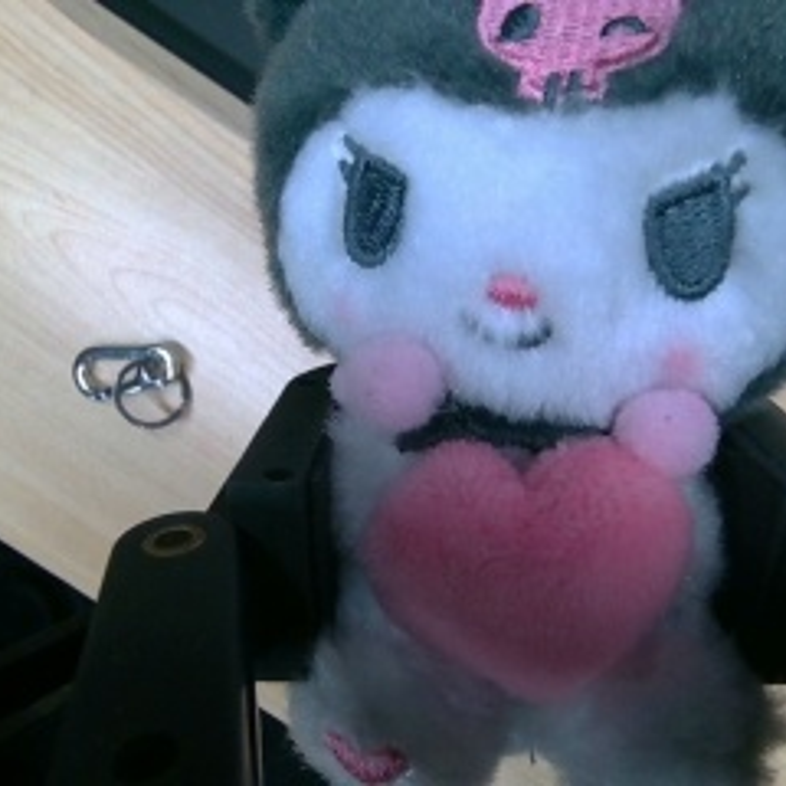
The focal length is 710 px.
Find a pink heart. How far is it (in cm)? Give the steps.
Location: (522, 548)
Edges: (415, 469), (649, 626)
Span in pixels = √((649 − 415)² + (626 − 469)²) = 282 px
True span ≈ 2.9 cm
Depth = focal length × true span ÷ span in pixels = 710 × 2.9 ÷ 282 = 7.3 cm
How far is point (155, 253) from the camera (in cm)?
29.6
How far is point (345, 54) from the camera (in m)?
0.07
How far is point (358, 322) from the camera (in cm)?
7.5
